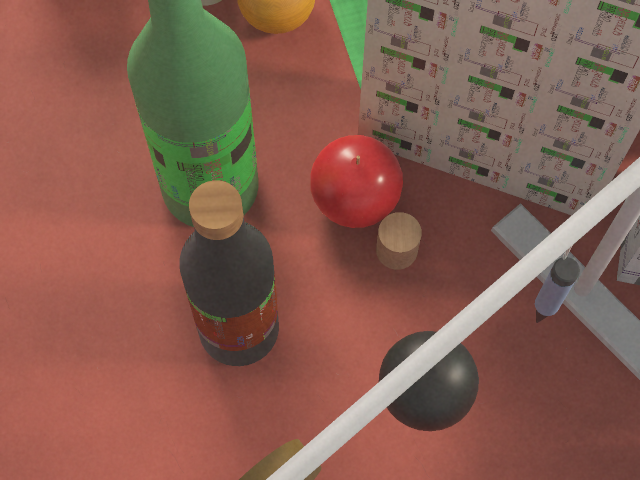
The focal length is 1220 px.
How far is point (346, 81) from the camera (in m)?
0.982
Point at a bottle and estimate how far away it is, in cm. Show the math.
Position in the image: (229, 278)
Opposite edges: (184, 285), (272, 260)
Size in pixels = √((272 - 184)² + (285 - 260)²) = 91 px
True size ≈ 5.8 cm
Distance from the camera = focal length · true size / size in pixels = 1220 · 5.8 / 91 = 77.8 cm
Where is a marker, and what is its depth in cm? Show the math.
Position in the image: (556, 287)
Opposite edges: (543, 284), (565, 296)
Size in pixels = √((565 - 543)² + (296 - 284)²) = 25 px
True size ≈ 1.5 cm
Distance from the camera = focal length · true size / size in pixels = 1220 · 1.5 / 25 = 73.2 cm
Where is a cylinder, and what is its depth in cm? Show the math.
Position in the image: (398, 240)
Opposite edges: (378, 236), (418, 244)
Size in pixels = √((418 - 378)² + (244 - 236)²) = 41 px
True size ≈ 3.0 cm
Distance from the camera = focal length · true size / size in pixels = 1220 · 3.0 / 41 = 89.3 cm
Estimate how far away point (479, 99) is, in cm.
83.3
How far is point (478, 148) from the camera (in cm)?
89.7
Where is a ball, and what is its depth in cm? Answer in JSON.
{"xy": [435, 389], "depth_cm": 66.3}
